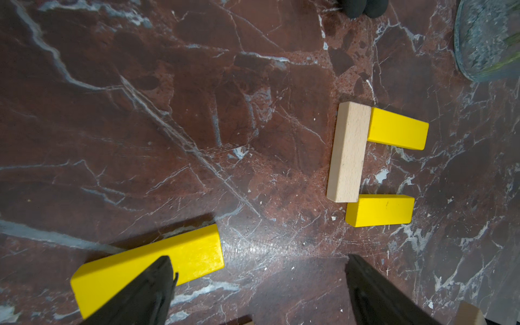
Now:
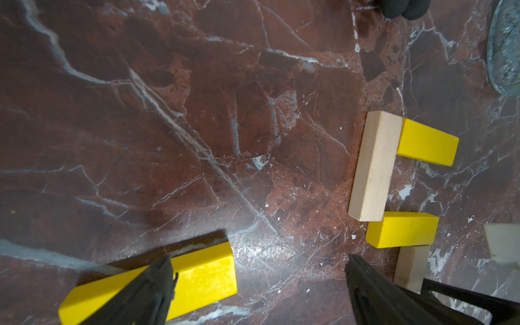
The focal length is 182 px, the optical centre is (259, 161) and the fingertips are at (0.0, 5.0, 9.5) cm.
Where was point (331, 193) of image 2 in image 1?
[309, 178]
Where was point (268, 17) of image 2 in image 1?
[240, 24]
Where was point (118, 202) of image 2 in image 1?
[116, 190]
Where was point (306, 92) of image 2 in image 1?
[280, 88]
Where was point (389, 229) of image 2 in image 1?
[365, 210]
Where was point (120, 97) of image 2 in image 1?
[114, 100]
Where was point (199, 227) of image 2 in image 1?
[188, 211]
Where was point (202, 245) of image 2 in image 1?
[192, 227]
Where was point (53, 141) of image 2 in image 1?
[59, 140]
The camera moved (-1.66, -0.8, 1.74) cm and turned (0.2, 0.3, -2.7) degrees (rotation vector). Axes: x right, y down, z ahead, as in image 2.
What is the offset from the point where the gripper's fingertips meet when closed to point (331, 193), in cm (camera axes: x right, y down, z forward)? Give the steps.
Same point in image 1: (309, 178)
Lens distortion: small
With the camera's turn undone = (309, 178) rotated by (-0.2, -0.3, 2.7) degrees = (307, 181)
Shift in x = 307 − 331 = -24 px
Pixels from centre = 307 − 259 = 48 px
Depth = (focal length × move right − pixels from centre × move ahead) / shift = (182 × (-1.66) − 48 × 1.74) / (-24) = (-302.12 − 83.52) / (-24) = -385.64 / (-24) = 16.1 cm
Right of the camera ≈ 6.4 cm
Down from the camera ≈ 2.6 cm
From the fingertips = (right, down, depth) − fingertips = (6.4, 2.6, 16.1) − (0.0, 5.0, 9.5) = (6.4, -2.4, 6.6) cm
If I closed now, would that point be between the fingertips? no
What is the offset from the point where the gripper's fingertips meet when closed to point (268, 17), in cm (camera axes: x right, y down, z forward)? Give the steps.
Same point in image 1: (240, 24)
Lens distortion: small, but non-square pixels can throw off triangulation
Depth ≈ 12.2 cm
Right of the camera ≈ 0.6 cm
Down from the camera ≈ -9.1 cm
From the fingertips = (right, down, depth) − fingertips = (0.6, -9.1, 12.2) − (0.0, 5.0, 9.5) = (0.6, -14.1, 2.7) cm
If I closed now, would that point be between the fingertips? no
